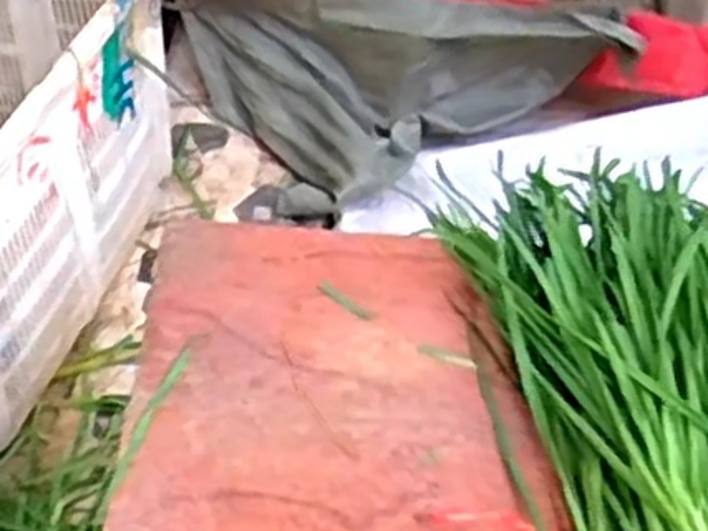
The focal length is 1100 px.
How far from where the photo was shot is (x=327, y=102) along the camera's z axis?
154.5 cm

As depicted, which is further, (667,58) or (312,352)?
(667,58)

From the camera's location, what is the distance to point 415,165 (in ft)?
5.200

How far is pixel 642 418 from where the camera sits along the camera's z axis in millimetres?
713

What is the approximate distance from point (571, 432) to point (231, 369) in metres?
0.231

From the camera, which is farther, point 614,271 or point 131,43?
point 131,43

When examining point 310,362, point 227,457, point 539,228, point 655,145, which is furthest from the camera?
point 655,145

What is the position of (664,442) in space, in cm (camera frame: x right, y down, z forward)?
(18.5, 10.7, 70.1)

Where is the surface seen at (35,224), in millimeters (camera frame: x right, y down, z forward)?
(-333, -42, 1125)

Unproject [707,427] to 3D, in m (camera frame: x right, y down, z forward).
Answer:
(0.214, 0.099, 0.713)

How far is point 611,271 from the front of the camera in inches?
33.81

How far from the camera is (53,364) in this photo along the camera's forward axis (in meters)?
1.214

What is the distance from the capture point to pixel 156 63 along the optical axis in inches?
53.77

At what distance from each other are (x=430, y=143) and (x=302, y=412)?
35.18 inches

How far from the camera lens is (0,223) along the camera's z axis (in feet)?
3.431

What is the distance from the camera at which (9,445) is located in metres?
1.194

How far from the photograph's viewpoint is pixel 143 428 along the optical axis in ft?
2.389

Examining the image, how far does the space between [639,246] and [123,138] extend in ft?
2.176

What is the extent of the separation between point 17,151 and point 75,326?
10.37 inches

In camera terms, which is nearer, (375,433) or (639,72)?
(375,433)

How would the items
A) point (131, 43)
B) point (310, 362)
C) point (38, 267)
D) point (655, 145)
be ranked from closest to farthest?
point (310, 362), point (38, 267), point (131, 43), point (655, 145)

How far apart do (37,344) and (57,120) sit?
0.816 feet

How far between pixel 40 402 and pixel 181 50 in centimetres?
66.7
